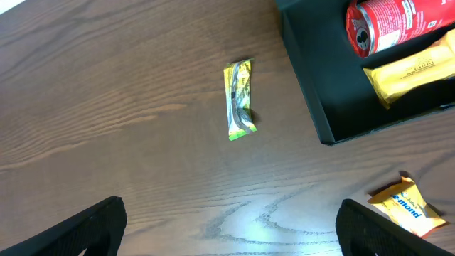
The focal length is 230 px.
In the camera view, is neither 'the gripper is left of the yellow snack packet at <399, 201>' nor 'the yellow snack packet at <399, 201> is right of the gripper' false?
Yes.
From the wrist camera's view, which side of the yellow snack packet at <399, 201> faces away from the gripper: left or right?
Right.
